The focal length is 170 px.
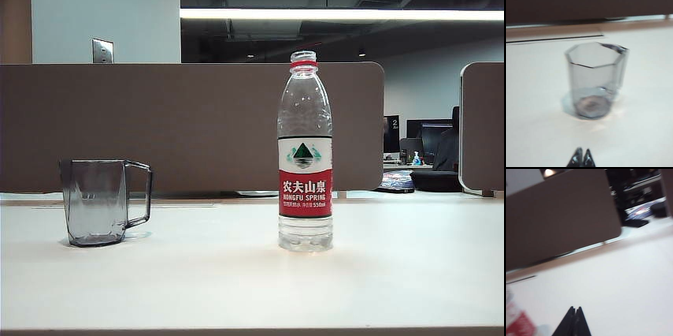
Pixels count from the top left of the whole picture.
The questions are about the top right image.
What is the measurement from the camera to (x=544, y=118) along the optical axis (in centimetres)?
29.3

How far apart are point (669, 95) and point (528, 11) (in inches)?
21.55

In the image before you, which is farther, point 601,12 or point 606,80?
point 601,12

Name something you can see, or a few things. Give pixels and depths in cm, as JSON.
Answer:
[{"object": "mug", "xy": [594, 79], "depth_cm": 23.6}]

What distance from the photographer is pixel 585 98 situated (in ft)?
0.85

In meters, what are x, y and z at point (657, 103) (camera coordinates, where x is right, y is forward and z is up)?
(0.124, 0.313, -0.037)

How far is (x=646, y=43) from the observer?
53.4 centimetres

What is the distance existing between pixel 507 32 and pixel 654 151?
599mm

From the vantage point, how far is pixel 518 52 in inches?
19.67

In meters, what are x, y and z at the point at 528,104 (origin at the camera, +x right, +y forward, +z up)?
(-0.109, 0.322, -0.038)

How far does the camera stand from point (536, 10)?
632 mm

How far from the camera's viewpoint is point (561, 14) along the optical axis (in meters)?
0.65

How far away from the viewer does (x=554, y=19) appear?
2.164ft

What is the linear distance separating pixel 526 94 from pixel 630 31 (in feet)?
1.45

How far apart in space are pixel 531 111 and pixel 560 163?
116mm

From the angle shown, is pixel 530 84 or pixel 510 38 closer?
pixel 530 84

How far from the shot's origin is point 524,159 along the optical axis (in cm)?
23.4

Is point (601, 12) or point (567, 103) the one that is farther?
point (601, 12)
